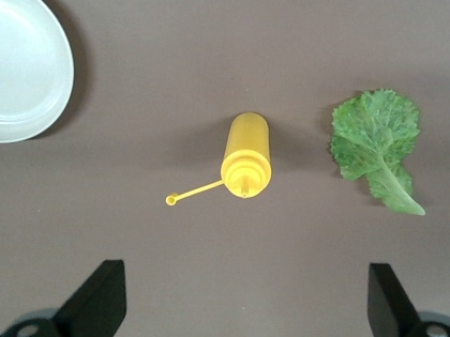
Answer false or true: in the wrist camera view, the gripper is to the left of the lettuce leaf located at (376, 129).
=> True.
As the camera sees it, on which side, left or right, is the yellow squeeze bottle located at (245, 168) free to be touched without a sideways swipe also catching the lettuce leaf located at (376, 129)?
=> Left.
